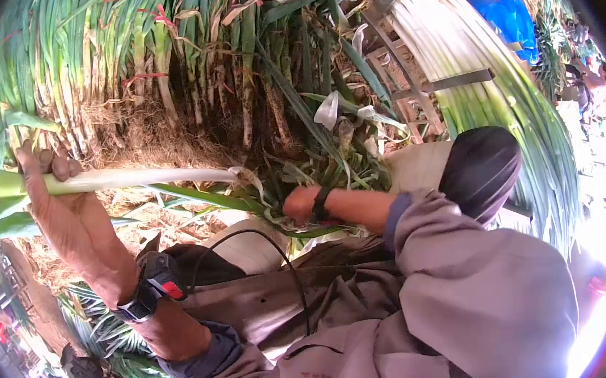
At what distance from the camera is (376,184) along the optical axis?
56.0 centimetres

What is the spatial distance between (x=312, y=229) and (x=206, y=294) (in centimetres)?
37.5

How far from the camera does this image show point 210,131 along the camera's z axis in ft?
1.80

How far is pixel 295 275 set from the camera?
343 mm

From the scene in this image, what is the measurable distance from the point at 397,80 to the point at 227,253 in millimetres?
777

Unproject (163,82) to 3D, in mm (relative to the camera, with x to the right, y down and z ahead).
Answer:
(-340, -265, 423)

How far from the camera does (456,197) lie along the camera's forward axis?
35.2 cm

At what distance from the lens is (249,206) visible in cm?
57.1

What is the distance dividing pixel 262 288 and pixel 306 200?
0.695ft

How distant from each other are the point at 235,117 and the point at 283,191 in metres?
0.24

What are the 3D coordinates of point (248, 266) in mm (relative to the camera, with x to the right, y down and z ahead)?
(-102, 146, 391)

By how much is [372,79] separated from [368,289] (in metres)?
0.65

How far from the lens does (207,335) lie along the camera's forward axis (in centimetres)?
24.8

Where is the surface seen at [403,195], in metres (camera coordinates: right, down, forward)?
(0.163, 0.010, 0.337)

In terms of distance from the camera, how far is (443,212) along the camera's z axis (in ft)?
0.86

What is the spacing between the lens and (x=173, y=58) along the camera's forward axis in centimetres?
47.9

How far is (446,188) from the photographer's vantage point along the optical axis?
378 mm
